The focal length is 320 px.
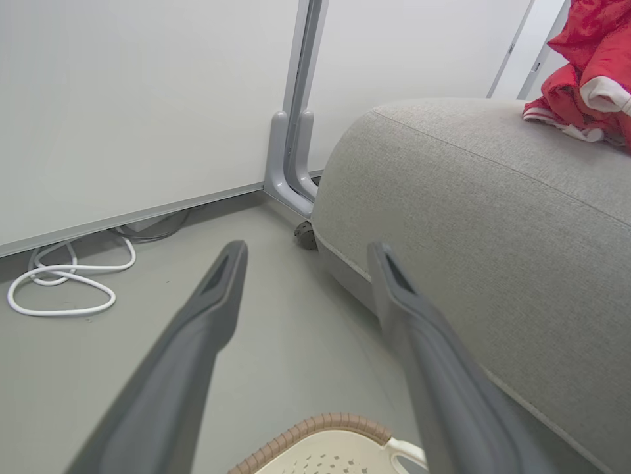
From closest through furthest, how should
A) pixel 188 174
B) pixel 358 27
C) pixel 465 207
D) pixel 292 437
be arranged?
pixel 292 437, pixel 465 207, pixel 188 174, pixel 358 27

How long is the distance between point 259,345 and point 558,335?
14.66 inches

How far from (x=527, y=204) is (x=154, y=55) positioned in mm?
506

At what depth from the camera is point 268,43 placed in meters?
0.549

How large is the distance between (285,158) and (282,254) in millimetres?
241

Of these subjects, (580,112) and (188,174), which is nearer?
(580,112)

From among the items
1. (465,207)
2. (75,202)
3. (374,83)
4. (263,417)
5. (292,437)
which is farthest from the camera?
(374,83)

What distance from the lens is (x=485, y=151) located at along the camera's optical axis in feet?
1.123

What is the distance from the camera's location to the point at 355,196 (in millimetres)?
446

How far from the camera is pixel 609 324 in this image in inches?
10.54

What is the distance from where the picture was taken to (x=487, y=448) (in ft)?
0.158

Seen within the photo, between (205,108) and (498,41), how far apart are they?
1.173 meters

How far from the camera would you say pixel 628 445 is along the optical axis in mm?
277

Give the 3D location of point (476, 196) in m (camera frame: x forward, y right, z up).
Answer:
(0.332, 0.170, 0.042)

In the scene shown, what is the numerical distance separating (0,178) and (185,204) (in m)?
0.273

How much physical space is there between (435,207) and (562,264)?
0.132 metres

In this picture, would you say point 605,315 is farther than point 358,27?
No

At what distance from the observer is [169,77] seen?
0.467 m

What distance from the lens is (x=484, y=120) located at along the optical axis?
1.271ft

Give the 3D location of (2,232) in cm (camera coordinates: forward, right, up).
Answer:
(42.4, -42.9, 0.6)

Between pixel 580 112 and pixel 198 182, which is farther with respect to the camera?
pixel 198 182

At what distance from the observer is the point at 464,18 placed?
0.906 m

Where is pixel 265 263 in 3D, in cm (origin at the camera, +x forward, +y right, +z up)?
(62.7, -9.6, -5.2)
